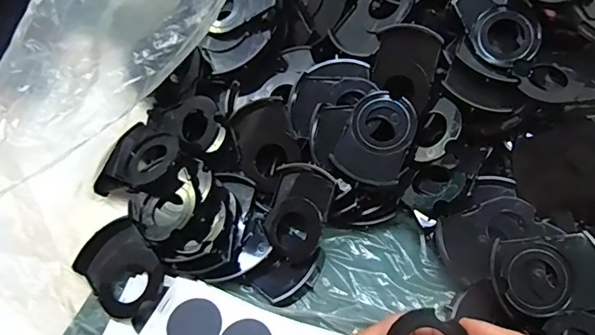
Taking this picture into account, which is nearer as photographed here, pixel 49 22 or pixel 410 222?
pixel 49 22

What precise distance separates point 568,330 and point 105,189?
38.6 centimetres

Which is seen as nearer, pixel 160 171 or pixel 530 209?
pixel 530 209

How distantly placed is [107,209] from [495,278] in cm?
33.1

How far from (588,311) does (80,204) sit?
1.326 feet

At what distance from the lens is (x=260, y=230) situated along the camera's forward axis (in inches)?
15.77

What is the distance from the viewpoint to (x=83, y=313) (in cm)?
38.1

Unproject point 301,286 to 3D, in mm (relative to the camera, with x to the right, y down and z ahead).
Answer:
(3, 93, 368)

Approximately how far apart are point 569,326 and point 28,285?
0.396 m

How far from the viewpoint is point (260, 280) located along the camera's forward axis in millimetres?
383

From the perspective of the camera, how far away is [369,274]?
37.5cm

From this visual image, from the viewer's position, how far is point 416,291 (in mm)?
363

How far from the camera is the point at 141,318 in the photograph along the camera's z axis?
0.368 meters

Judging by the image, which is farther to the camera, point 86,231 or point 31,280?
point 86,231

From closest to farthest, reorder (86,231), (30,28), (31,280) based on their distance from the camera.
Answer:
1. (30,28)
2. (31,280)
3. (86,231)

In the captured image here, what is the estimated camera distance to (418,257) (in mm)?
379

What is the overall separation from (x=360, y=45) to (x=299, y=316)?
0.248m

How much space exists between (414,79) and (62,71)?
0.255m

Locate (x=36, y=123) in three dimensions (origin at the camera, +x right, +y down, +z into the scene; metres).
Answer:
(-0.172, -0.029, 0.341)

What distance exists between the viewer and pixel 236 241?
390mm

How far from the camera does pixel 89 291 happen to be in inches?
15.38

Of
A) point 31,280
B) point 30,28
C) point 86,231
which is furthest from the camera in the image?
point 86,231

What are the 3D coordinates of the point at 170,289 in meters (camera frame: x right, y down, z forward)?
(-0.097, 0.094, 0.376)
